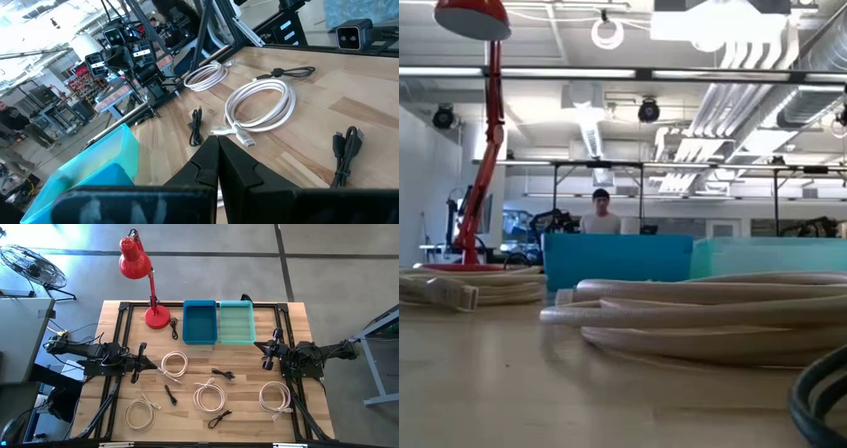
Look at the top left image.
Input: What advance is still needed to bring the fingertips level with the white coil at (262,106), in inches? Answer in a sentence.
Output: Looking down the gripper's axis, the fingertips are behind the white coil at (262,106) by 11.2 in.
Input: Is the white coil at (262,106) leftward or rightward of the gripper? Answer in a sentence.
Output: Relative to the end effector, the white coil at (262,106) falls on the right.
